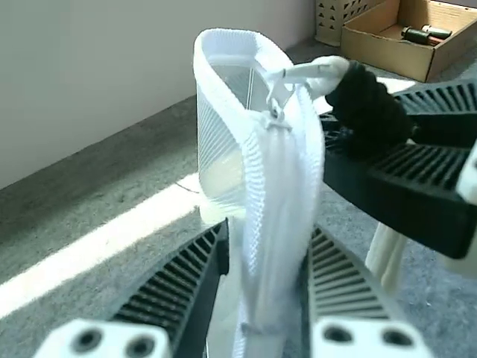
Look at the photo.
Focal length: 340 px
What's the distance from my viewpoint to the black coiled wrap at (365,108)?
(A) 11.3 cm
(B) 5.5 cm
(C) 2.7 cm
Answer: (A) 11.3 cm
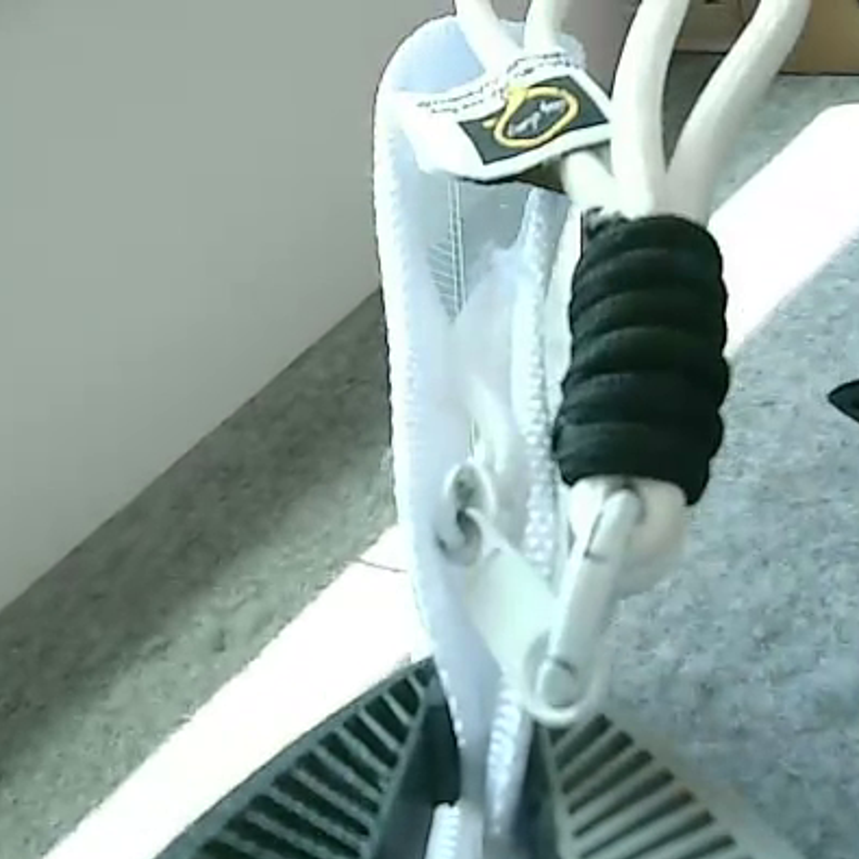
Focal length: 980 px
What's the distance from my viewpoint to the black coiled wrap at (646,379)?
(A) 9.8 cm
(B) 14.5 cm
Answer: (A) 9.8 cm
